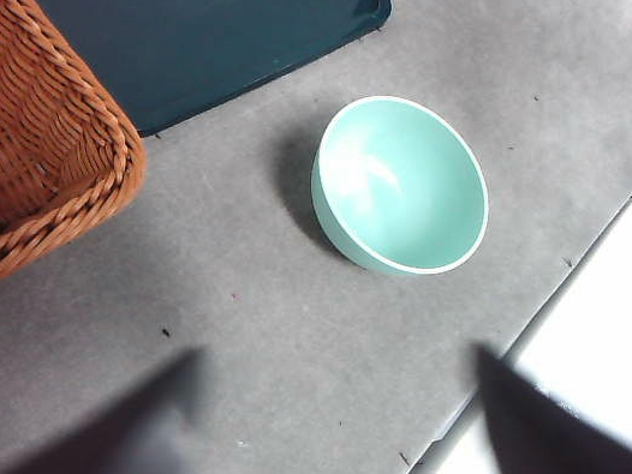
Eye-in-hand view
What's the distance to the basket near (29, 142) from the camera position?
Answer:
~29.7 centimetres
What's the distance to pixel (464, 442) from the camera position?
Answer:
~34.8 centimetres
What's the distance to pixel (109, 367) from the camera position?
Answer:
~28.7 centimetres
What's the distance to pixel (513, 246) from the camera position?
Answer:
~42.4 centimetres
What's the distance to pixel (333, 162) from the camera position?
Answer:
~37.9 centimetres
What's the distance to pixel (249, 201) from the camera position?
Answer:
~35.0 centimetres
